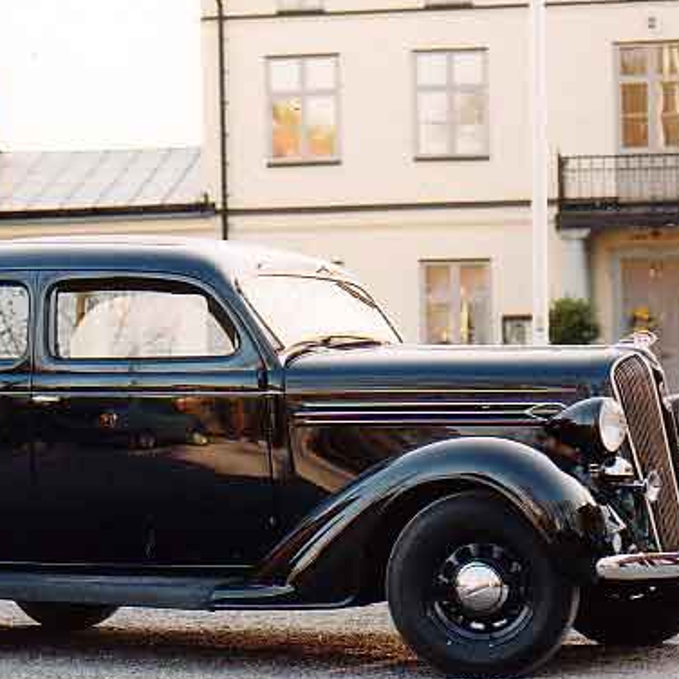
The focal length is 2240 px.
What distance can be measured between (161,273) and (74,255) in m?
0.46

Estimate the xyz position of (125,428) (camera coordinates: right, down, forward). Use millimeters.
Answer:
(-908, 379, 9486)

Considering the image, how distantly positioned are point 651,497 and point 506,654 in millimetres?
951

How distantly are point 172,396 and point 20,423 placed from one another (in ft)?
2.33

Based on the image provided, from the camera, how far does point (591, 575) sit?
868 cm

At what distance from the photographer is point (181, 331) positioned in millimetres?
9543

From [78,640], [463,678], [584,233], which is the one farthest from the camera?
[584,233]

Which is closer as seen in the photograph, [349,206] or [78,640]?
[78,640]

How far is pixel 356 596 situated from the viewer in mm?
9048

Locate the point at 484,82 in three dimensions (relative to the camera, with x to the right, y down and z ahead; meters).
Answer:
(2.31, -4.09, 35.50)

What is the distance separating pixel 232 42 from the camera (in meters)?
35.8

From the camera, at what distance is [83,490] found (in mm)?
9528

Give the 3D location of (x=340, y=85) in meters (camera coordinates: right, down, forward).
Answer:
(0.02, -4.06, 35.75)

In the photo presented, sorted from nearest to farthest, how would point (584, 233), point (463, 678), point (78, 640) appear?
1. point (463, 678)
2. point (78, 640)
3. point (584, 233)

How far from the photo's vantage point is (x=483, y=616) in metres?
8.84

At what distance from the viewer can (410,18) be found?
35410 millimetres

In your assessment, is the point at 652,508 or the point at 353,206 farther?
the point at 353,206

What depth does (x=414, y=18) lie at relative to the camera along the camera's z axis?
116 feet

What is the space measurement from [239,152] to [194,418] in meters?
27.0

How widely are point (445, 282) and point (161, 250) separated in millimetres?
26245

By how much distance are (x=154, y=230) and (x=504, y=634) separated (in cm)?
2941

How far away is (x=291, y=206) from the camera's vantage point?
36.1m

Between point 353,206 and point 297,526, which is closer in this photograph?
point 297,526
